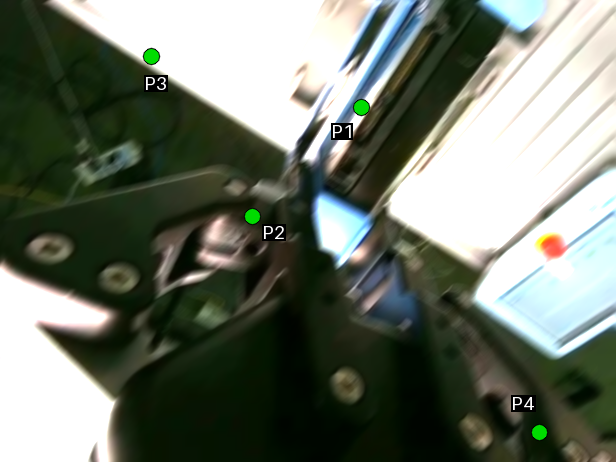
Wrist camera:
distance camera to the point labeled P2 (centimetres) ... 10.9
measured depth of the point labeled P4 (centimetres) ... 8.4
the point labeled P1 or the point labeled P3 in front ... point labeled P1
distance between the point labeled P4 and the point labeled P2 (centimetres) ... 8.7
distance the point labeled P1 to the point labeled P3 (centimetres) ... 38.1
